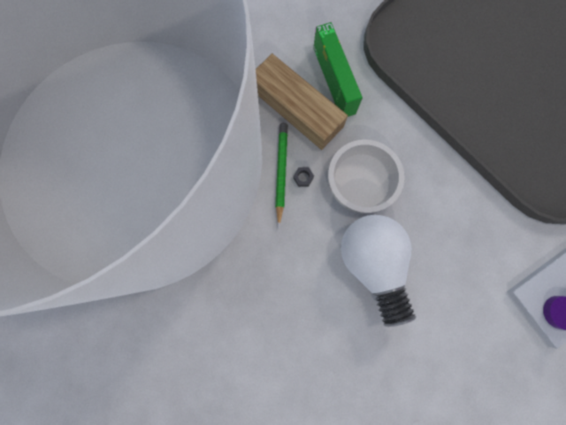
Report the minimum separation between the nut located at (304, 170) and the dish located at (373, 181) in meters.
0.012 meters
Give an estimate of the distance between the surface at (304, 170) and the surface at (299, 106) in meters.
0.055 meters
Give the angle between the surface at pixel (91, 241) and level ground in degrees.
0 deg
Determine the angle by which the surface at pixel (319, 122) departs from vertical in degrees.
90 deg
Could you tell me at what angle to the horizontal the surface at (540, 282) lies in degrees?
0 deg
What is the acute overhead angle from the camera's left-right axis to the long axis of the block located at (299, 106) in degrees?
43 deg
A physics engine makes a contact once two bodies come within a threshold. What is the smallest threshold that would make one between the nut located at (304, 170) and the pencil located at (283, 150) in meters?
0.007 meters
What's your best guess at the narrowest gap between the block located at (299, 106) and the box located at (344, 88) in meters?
0.005 meters
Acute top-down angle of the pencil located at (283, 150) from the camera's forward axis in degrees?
7 deg
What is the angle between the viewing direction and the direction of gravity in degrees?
11 deg
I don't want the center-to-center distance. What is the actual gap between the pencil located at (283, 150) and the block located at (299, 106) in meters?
0.004 meters
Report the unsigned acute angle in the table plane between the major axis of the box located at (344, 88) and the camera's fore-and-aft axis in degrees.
15 deg
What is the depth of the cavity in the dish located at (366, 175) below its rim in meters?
0.016 meters
